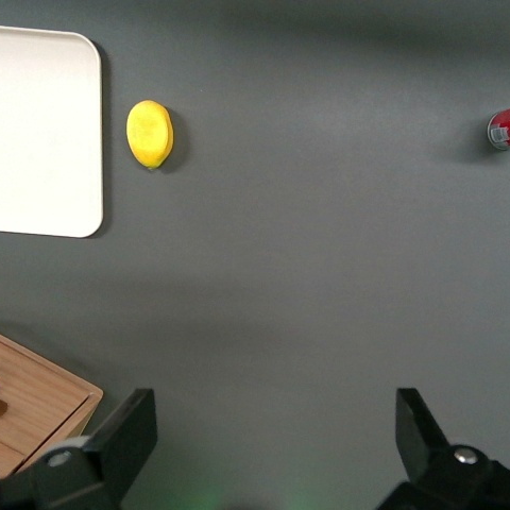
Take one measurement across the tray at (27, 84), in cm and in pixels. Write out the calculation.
Real size ≈ 27.1 cm
Edge pixels: (27, 29), (27, 233)
Apparent size = 233 − 29 = 204 px
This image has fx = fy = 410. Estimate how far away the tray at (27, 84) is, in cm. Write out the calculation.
Depth = focal length × real size ÷ apparent size = 410 × 27.1 ÷ 204 = 54.5 cm
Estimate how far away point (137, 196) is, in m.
0.58
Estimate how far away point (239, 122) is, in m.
0.56
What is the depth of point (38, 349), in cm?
62.1
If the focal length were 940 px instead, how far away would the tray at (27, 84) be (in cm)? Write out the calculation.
Depth = focal length × real size ÷ apparent size = 940 × 27.1 ÷ 204 = 124.9 cm
